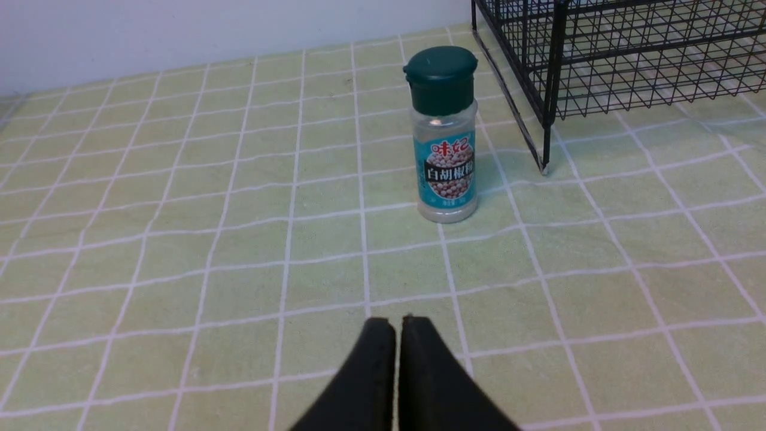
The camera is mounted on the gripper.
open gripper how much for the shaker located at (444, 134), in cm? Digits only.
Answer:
3.5
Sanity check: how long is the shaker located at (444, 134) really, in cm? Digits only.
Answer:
10.6
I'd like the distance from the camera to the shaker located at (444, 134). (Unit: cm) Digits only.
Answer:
29.8
